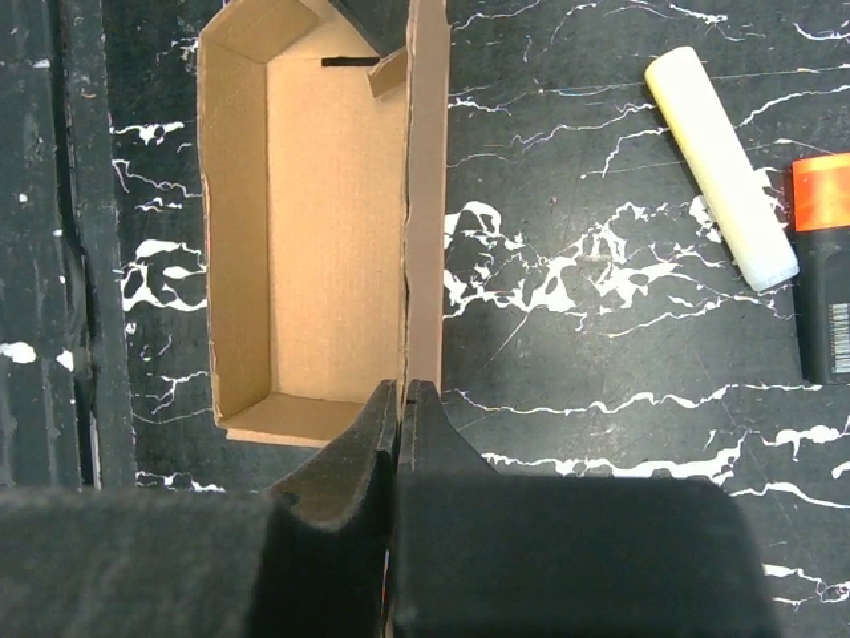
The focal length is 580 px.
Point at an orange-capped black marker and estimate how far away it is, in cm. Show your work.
Location: (826, 176)
Edges: (826, 156), (832, 383)
Apparent size = √((832 - 826)² + (383 - 156)²) = 227 px
True size ≈ 10.4 cm
Distance from the camera = focal length × true size / apparent size = 580 × 10.4 / 227 = 26.6 cm
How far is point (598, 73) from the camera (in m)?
0.282
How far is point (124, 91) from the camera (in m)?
0.318
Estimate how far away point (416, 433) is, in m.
0.102
